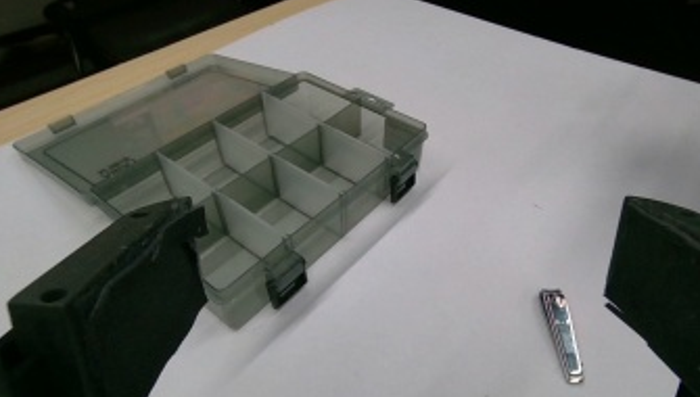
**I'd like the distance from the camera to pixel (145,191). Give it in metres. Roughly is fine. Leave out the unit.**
0.33

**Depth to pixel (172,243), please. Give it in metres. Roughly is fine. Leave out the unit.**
0.09

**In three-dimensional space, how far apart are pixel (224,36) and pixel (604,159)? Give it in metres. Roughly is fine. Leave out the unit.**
0.45

